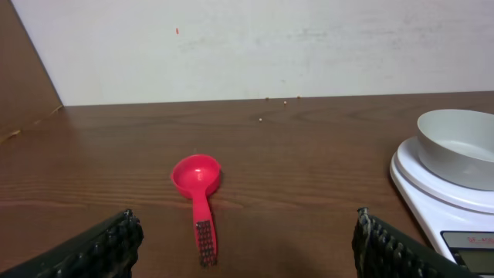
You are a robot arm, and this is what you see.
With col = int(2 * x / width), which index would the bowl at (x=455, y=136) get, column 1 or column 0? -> column 1
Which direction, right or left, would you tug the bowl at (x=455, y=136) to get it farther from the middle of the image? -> right
